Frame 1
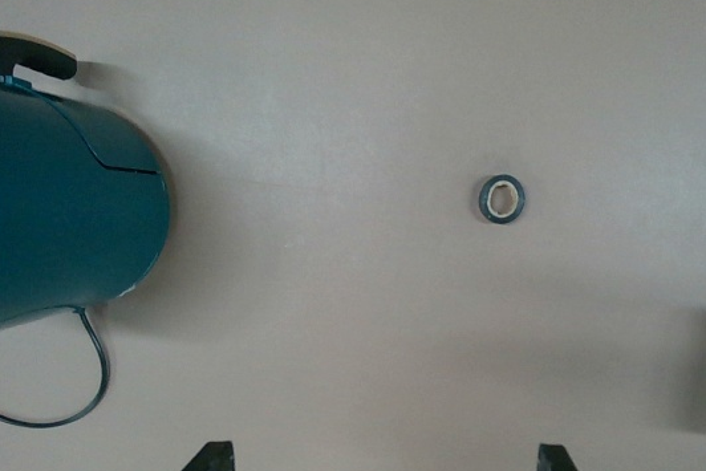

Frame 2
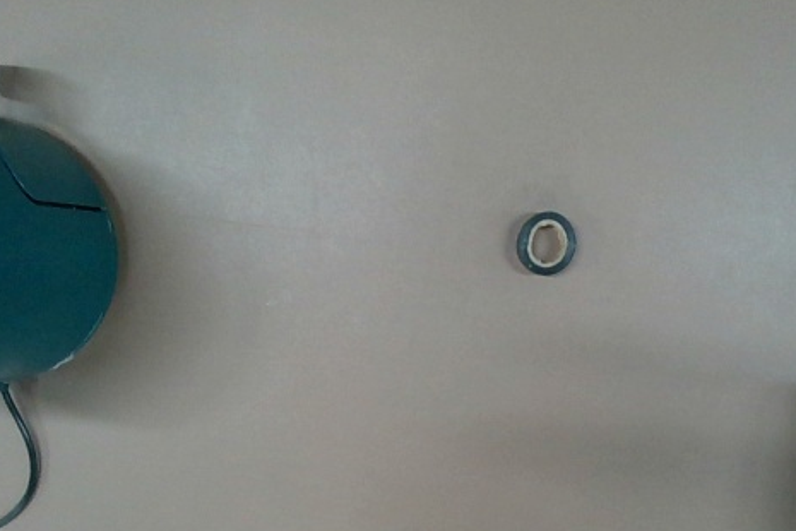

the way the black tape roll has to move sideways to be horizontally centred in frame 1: left.
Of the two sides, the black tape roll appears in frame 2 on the right.
